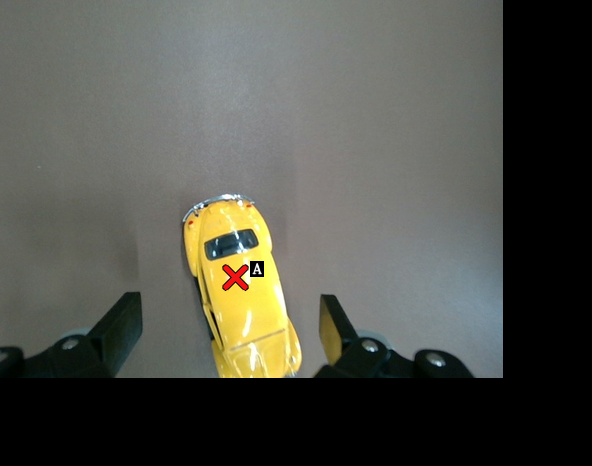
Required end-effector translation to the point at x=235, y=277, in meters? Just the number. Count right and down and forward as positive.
0.002, -0.017, -0.007
